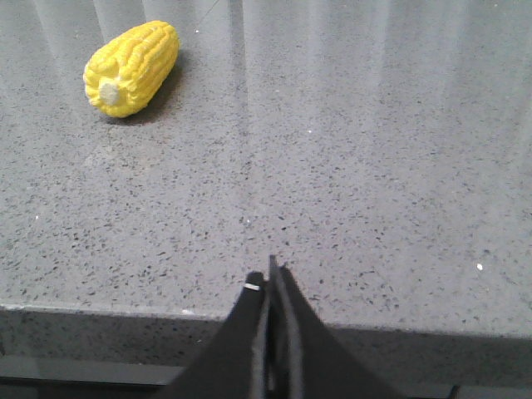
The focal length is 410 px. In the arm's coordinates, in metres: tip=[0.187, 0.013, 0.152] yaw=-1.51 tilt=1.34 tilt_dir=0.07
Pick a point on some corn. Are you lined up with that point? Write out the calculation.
Corn: at (125, 74)
Where the gripper would land if it went straight down: (280, 392)
Error right in the picture ≈ -0.102 m
Error up in the picture ≈ 0.209 m
Picture right, in the arm's axes = (cos(yaw), sin(yaw)) = (cos(-1.51), sin(-1.51)) = (0.061, -0.998)
Picture up, in the arm's axes = (-sin(yaw), cos(yaw)) = (0.998, 0.061)
Move = error right × picture right + error up × picture up = -0.102 × (0.061, -0.998) + 0.209 × (0.998, 0.061) = (0.202, 0.115) m
Target = tip + move = (0.187, 0.013) + (0.202, 0.115) = (0.389, 0.128) m
Distance to move = √(0.202² + 0.115²) = 0.232 m
Lined up (within 0.02 m)? 0.232 ≥ 0.02, so no
